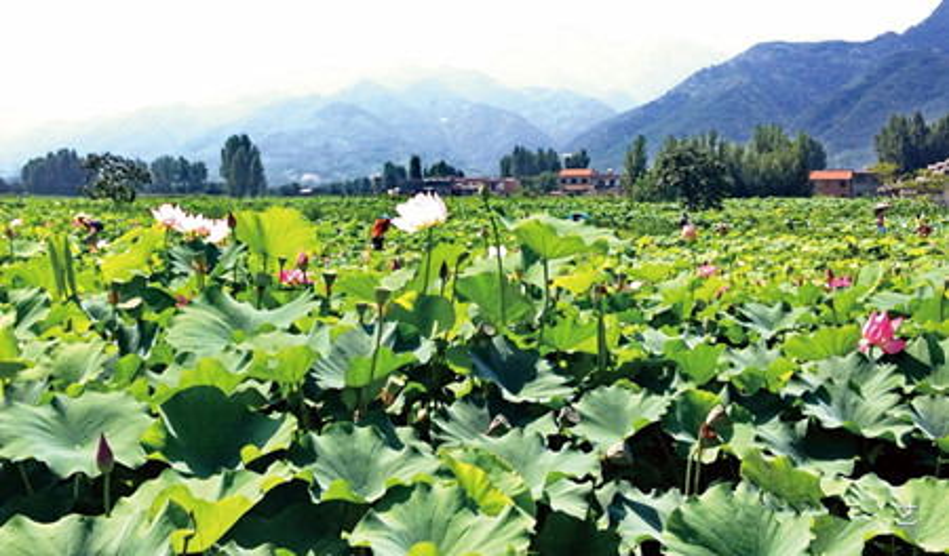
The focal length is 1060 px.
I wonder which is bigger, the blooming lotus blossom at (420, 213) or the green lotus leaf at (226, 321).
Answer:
The green lotus leaf
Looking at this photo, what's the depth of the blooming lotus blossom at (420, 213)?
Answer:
Approximately 3.89 m
